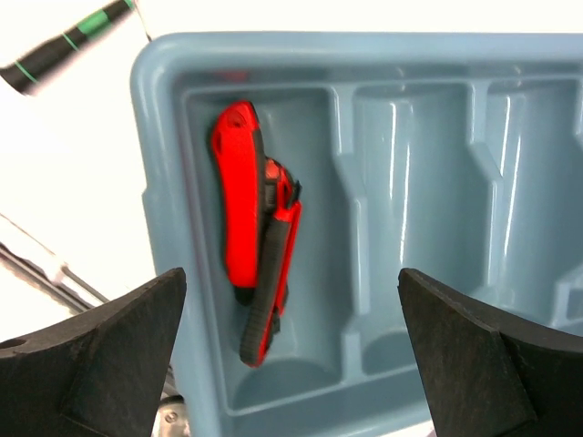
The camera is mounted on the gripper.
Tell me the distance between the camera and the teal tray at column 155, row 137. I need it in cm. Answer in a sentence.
Judging by eye, the teal tray at column 155, row 137 is 19.0 cm from the camera.
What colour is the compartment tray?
Blue-grey
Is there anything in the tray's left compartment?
Yes, there is.
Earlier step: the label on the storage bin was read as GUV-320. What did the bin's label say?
GUV-320
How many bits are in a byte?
Eight bits
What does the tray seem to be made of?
It seems to be made of moulded plastic.
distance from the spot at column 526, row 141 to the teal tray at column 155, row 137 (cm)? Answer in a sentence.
The spot at column 526, row 141 and the teal tray at column 155, row 137 sit about 34.3 cm from each other.
